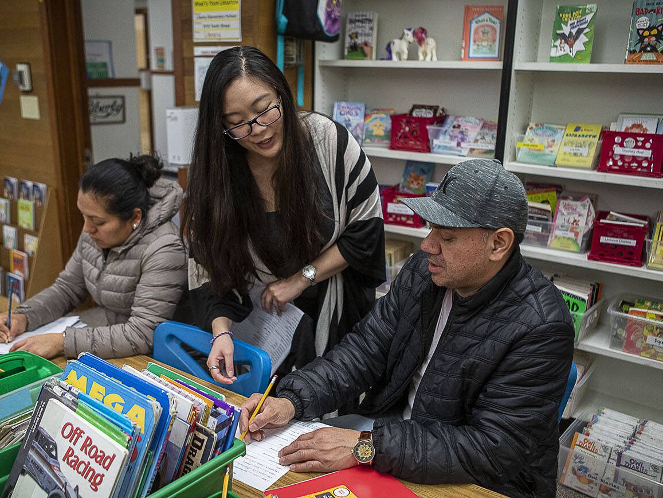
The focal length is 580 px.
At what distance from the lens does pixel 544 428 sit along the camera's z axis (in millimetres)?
1253

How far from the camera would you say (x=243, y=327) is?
192 centimetres

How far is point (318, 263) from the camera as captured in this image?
71.9 inches

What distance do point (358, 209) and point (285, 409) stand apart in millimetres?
712

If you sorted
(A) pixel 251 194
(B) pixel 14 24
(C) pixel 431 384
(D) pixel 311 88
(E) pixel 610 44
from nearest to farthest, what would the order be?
(C) pixel 431 384, (A) pixel 251 194, (E) pixel 610 44, (D) pixel 311 88, (B) pixel 14 24

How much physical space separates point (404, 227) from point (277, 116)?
1.52m

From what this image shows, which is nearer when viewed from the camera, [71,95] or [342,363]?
[342,363]

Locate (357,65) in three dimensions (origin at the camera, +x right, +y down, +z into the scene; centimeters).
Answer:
(13, -93, 297)

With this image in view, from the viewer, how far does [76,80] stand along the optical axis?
366cm

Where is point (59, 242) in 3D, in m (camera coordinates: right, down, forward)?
(-1.81, -0.04, 3.85)

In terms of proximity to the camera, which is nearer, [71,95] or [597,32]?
[597,32]

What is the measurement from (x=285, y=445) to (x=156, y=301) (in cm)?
78

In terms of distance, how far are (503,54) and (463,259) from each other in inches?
66.3

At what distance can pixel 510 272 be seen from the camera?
1.35 metres

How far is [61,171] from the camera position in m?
3.71

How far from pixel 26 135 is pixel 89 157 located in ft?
1.43

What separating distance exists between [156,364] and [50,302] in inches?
27.1

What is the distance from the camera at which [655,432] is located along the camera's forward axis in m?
2.40

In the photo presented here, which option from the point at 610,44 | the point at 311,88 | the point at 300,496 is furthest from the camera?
the point at 311,88

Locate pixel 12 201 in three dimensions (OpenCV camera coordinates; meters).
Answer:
(-2.21, -0.33, 3.99)

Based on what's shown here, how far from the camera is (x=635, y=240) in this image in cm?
246

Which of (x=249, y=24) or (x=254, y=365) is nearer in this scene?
(x=254, y=365)

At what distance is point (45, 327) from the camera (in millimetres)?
1942
